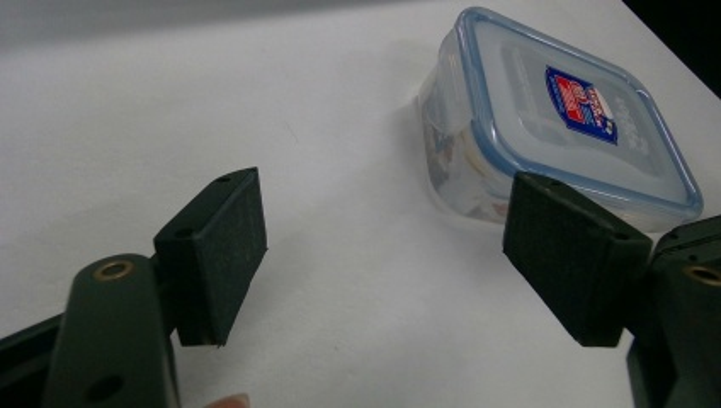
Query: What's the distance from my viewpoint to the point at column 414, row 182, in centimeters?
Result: That's 17.3 cm.
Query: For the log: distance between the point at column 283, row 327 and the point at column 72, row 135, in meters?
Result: Estimated: 0.096 m.
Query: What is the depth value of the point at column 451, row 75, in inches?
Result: The camera is 6.3 in from the point at column 451, row 75.
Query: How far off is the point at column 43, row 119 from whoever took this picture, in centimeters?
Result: Close to 12.2 cm.
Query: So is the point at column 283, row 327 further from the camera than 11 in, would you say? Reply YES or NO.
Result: NO
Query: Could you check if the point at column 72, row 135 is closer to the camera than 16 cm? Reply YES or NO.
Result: YES
